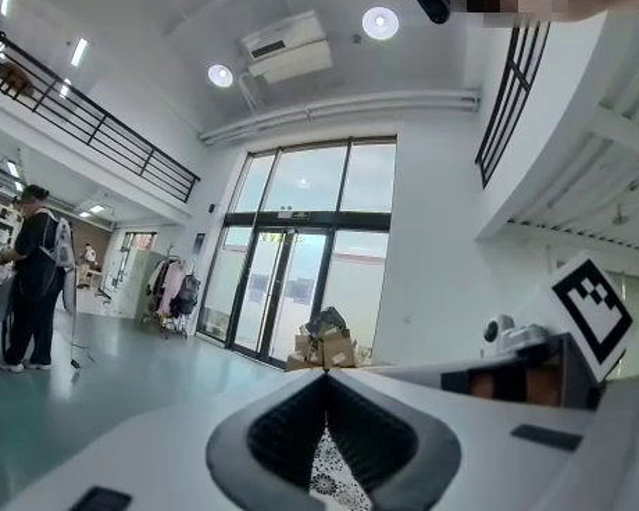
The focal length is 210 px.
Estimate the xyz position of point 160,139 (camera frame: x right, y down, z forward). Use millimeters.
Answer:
(-3463, -2594, 3652)

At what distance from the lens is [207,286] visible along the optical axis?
13.104 feet

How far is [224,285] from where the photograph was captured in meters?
3.875

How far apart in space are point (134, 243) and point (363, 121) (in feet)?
24.727

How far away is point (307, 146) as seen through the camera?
417.5 centimetres

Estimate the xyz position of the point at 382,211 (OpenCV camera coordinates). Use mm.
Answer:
(1000, -700, 3233)

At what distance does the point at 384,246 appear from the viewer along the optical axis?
10.230 ft

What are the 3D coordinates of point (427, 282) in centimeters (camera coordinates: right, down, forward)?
(138.0, 33.8, 250.4)

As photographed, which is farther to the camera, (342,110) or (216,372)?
(342,110)

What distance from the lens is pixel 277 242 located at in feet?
12.298

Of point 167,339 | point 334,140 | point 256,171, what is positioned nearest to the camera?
point 167,339

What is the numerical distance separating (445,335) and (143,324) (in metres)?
5.081

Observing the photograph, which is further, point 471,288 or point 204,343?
point 204,343

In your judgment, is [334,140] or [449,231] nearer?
[449,231]

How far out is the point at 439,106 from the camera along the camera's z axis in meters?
2.970

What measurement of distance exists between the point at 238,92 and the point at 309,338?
5.376 metres

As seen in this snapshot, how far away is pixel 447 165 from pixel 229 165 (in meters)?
4.391

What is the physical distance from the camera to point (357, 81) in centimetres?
361.3

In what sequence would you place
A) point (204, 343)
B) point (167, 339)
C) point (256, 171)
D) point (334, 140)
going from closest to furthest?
point (167, 339)
point (204, 343)
point (334, 140)
point (256, 171)

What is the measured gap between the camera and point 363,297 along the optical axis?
300.5 centimetres

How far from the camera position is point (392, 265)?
8.912ft

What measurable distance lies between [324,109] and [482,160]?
2.861 meters

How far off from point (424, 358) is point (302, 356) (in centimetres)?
150.7
